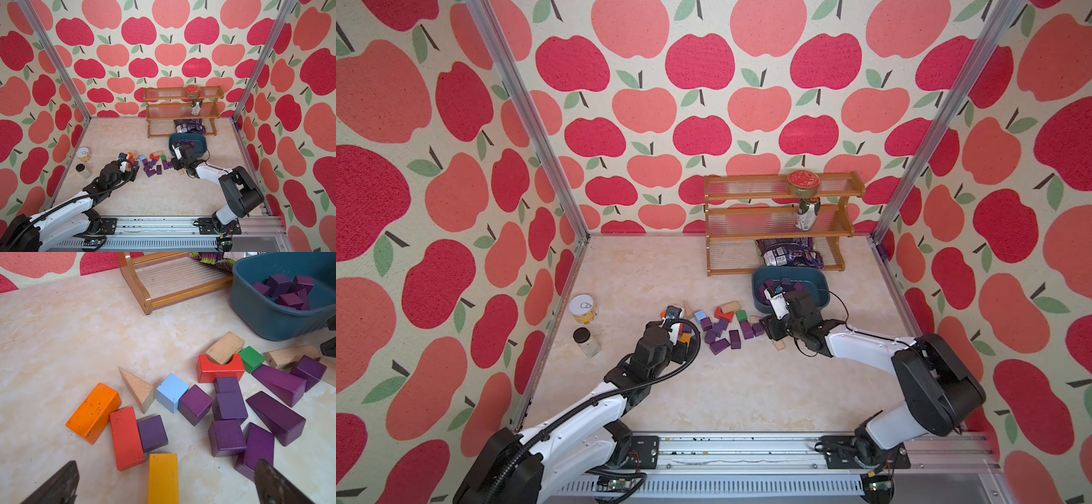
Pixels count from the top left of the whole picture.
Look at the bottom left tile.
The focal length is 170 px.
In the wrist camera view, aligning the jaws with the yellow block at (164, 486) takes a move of 0.0cm left and 8.1cm down.
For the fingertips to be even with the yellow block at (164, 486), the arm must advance 3.9cm.
